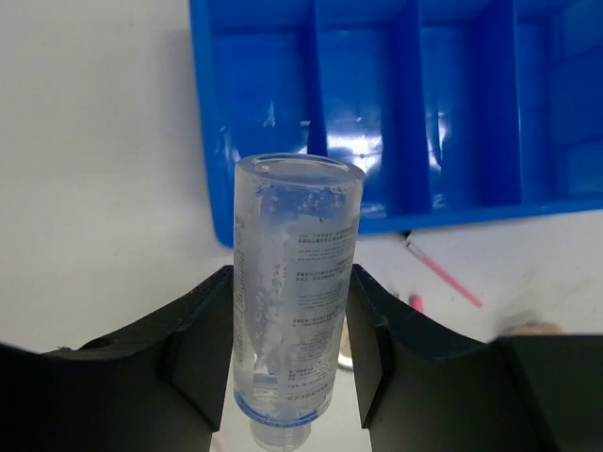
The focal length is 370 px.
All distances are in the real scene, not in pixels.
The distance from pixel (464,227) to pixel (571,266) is 5 inches.
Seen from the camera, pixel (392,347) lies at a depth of 3 inches.
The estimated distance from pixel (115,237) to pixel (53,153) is 4 inches.
